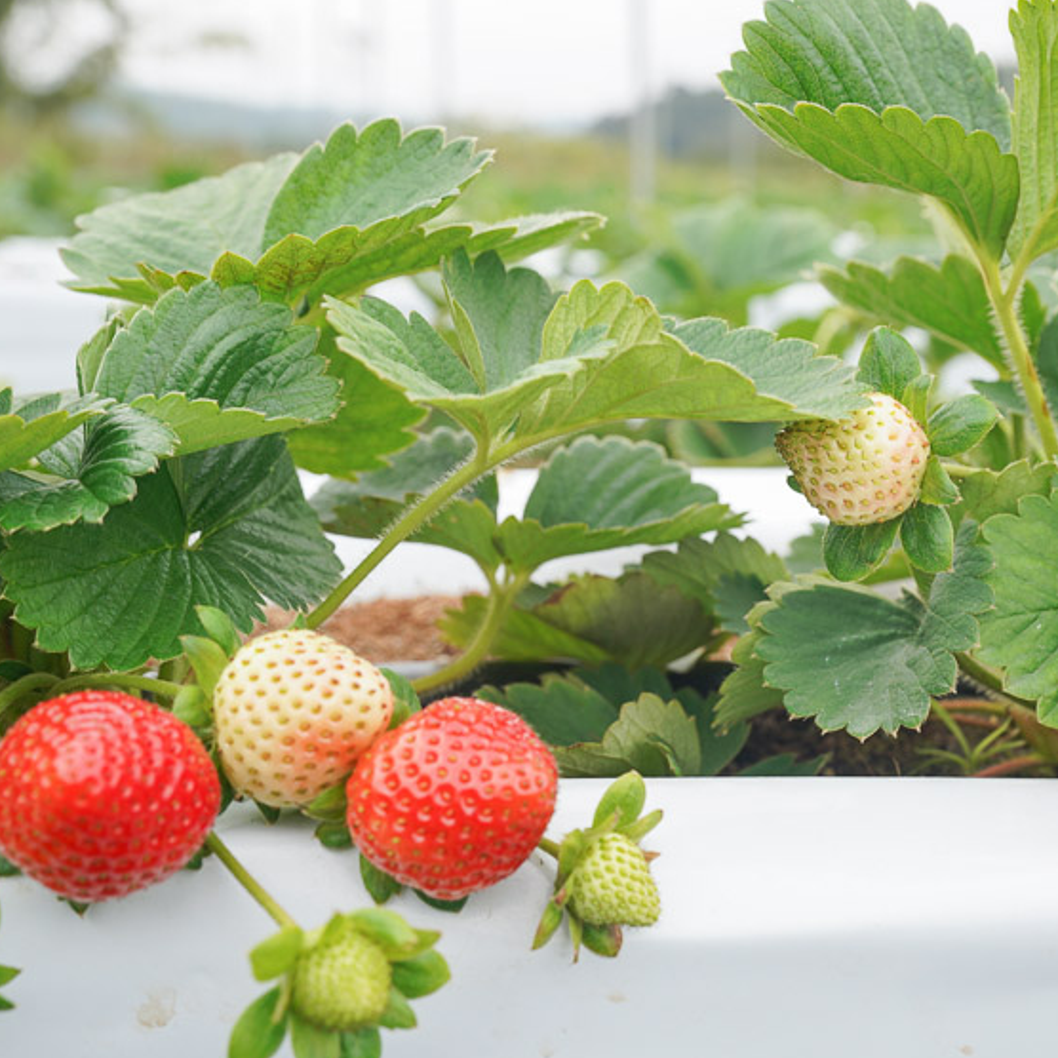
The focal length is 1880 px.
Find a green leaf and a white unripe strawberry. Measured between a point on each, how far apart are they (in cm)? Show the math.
Green leaf: pixel (587, 360), depth ≈ 26.3 cm
White unripe strawberry: pixel (295, 716), depth ≈ 26.2 cm
Offset across the image ≈ 6.4 cm
Depth offset = 26.3 − 26.2 = 0.1 cm
Total distance = √(offset across the image² + depth offset²) = √(6.4² + 0.1²) = 6.4 cm
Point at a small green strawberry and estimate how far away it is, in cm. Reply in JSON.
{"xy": [337, 994], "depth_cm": 24.4}
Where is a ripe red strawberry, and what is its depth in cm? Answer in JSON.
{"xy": [99, 794], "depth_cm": 24.4}
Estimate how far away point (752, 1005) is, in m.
0.274
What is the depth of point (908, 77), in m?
0.333
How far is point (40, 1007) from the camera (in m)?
0.263
